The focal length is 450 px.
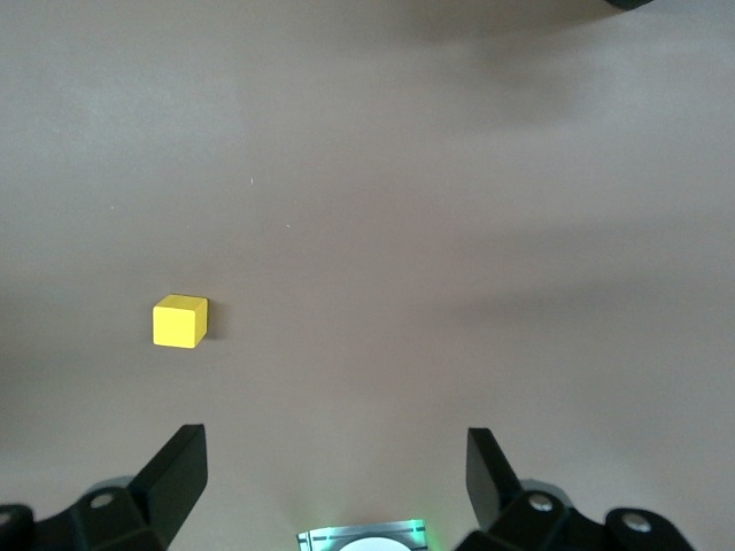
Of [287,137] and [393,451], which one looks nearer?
[287,137]

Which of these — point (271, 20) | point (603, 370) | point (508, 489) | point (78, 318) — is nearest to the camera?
point (508, 489)

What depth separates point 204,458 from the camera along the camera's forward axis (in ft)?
0.519

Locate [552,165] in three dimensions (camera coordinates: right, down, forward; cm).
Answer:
(22.2, -13.6, 53.8)

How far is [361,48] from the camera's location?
49.7 cm

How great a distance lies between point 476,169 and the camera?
0.537 metres

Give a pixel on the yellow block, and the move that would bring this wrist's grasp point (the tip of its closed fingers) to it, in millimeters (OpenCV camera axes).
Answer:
[179, 323], offset (-214, -6, 359)

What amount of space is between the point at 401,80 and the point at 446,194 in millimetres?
141

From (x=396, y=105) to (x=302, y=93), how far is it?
109mm

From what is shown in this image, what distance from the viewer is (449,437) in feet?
2.090

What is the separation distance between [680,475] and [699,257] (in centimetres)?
34.1

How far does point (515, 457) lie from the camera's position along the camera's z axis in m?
0.649

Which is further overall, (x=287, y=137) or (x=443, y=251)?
(x=443, y=251)

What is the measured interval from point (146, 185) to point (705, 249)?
71.0 centimetres

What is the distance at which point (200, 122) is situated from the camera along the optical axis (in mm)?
513

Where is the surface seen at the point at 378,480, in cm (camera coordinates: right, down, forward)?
(1.2, 30.0, 65.4)

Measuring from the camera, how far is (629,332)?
0.600 meters

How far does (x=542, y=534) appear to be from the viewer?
9.4 cm
